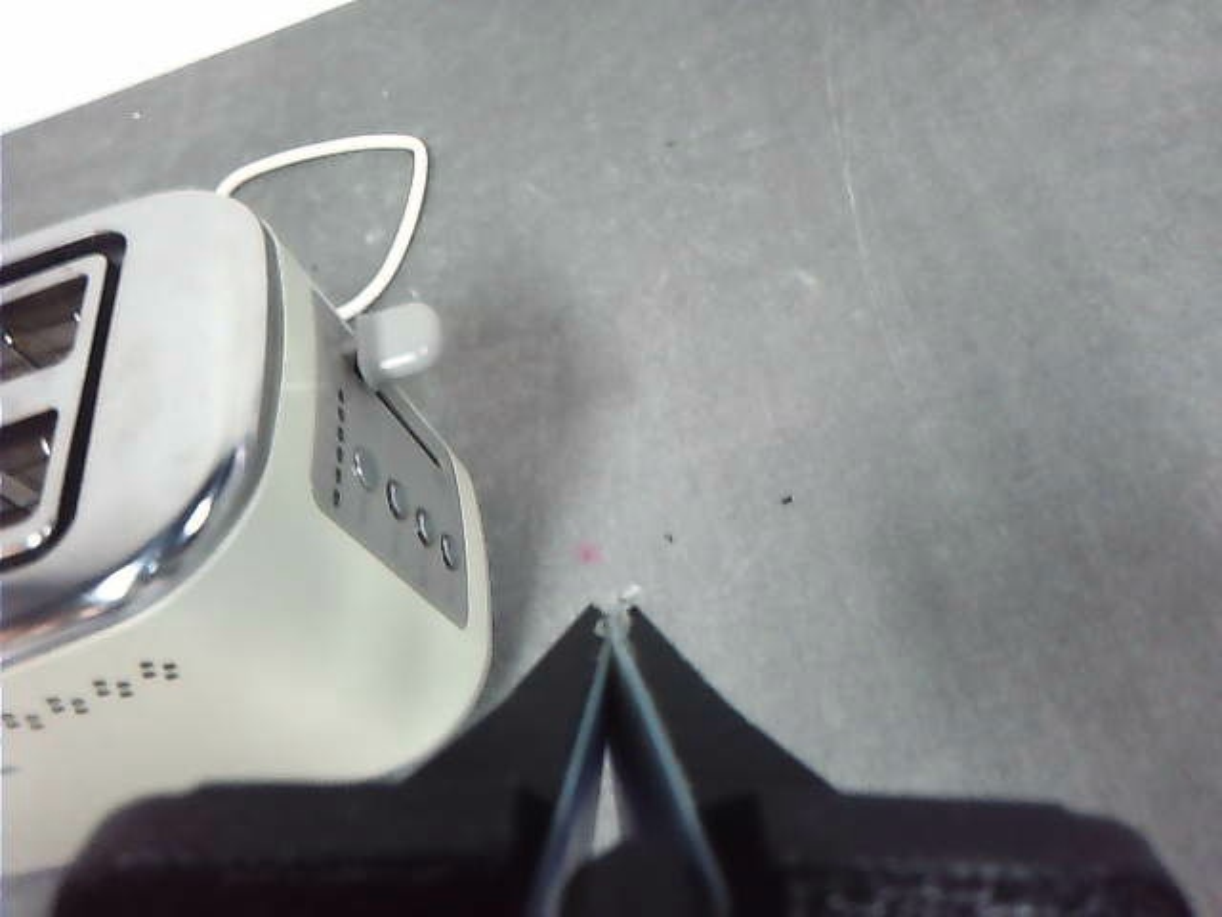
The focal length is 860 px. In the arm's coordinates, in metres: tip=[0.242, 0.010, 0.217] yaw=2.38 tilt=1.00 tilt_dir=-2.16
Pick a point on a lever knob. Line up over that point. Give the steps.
Lever knob: pixel (398, 341)
Spot straight below the gripper: (775, 864)
Error right in the image ≈ -0.093 m
Error up in the image ≈ 0.135 m
Image right, in the arm's axes = (cos(yaw), sin(yaw)) = (cos(2.38), sin(2.38)) = (-0.724, 0.690)
Image up, in the arm's axes = (-sin(yaw), cos(yaw)) = (-0.690, -0.724)
Move = error right × image right + error up × image up = -0.093 × (-0.724, 0.690) + 0.135 × (-0.690, -0.724) = (-0.026, -0.162) m
Goal = tip + move = (0.242, 0.010) + (-0.026, -0.162) = (0.216, -0.152) m
Length of the move = √((-0.026)² + (-0.162)²) = 0.164 m
Already lined up (within 0.02 m)? 0.164 ≥ 0.02, so no
